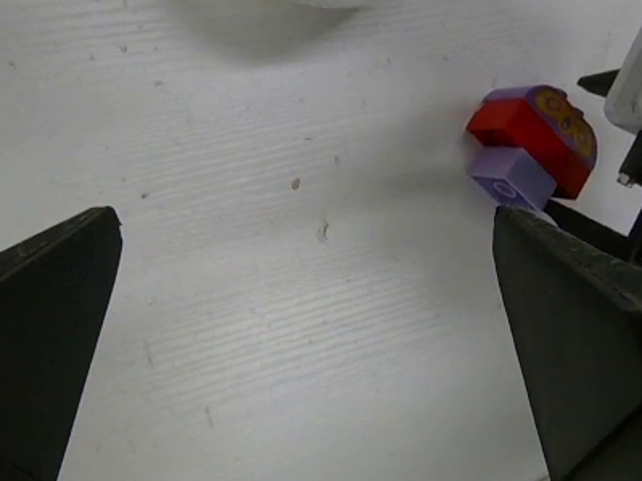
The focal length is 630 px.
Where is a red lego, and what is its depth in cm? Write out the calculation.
Pixel: (538, 123)
Endpoints: (496, 100), (592, 167)
Apparent span = sqrt((592 - 496)^2 + (167 - 100)^2) = 117 px
Real span ≈ 6.1 cm
Distance = focal length * real span / apparent span = 630 * 6.1 / 117 = 32.8 cm
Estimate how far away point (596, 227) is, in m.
0.279
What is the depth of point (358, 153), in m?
0.316
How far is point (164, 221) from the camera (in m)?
0.276
